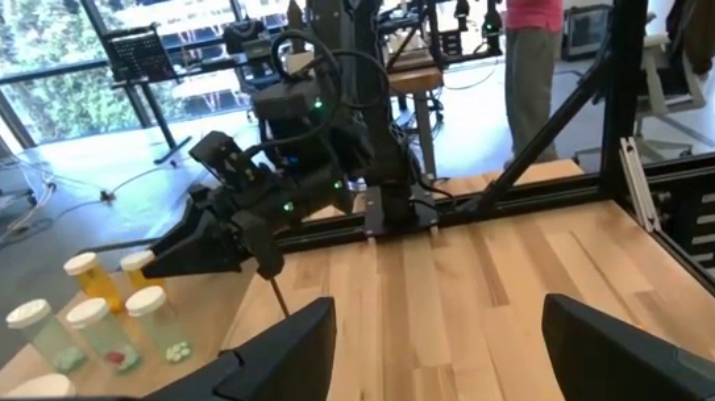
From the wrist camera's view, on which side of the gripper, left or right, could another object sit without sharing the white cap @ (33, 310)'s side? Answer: right
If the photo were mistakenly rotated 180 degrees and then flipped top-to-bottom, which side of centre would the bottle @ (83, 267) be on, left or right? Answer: right
